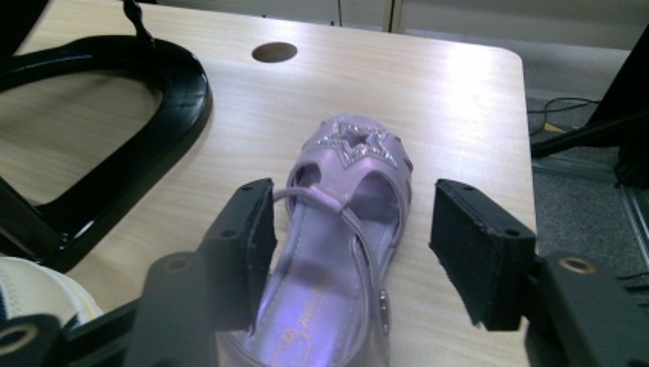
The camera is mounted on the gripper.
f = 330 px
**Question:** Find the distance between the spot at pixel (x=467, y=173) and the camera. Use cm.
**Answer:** 22.9 centimetres.

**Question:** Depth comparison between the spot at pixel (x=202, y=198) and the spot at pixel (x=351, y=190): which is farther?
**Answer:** The spot at pixel (x=202, y=198).

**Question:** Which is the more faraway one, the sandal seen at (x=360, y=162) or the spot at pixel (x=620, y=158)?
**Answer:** The spot at pixel (x=620, y=158).

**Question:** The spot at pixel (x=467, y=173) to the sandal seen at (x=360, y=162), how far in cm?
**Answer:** 9.9 centimetres.

